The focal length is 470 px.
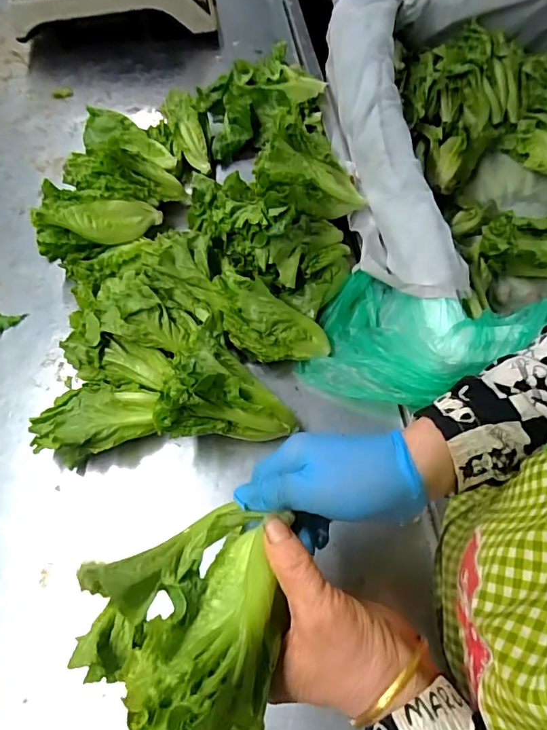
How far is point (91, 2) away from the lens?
2.466 ft

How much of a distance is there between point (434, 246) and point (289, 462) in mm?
275

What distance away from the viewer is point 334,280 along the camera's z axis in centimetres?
52.3

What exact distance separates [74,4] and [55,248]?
0.478m

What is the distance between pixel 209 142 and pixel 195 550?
22.09 inches

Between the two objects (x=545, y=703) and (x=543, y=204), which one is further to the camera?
(x=543, y=204)

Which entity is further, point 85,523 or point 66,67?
point 66,67

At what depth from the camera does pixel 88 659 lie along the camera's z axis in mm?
352

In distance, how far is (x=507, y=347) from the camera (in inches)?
16.55

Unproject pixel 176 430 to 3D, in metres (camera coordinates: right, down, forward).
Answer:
(-0.088, 0.060, 0.431)

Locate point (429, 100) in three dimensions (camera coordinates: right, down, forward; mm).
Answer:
(206, -346, 634)

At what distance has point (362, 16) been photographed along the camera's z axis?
2.100 feet

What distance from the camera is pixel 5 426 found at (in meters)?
0.492

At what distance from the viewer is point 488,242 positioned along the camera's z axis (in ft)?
1.661

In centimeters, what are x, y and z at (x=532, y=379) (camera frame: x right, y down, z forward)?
(16.5, 0.9, 30.1)

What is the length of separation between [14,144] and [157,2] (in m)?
0.322

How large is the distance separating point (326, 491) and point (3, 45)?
38.47 inches

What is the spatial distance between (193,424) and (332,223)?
28.0 centimetres

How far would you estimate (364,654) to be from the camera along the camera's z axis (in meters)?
0.242

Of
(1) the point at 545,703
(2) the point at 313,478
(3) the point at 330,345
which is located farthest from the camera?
(3) the point at 330,345

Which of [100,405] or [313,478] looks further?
[100,405]

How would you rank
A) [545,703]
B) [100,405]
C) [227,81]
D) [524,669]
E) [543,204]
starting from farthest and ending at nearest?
1. [227,81]
2. [543,204]
3. [100,405]
4. [524,669]
5. [545,703]

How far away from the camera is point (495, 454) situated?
294 mm
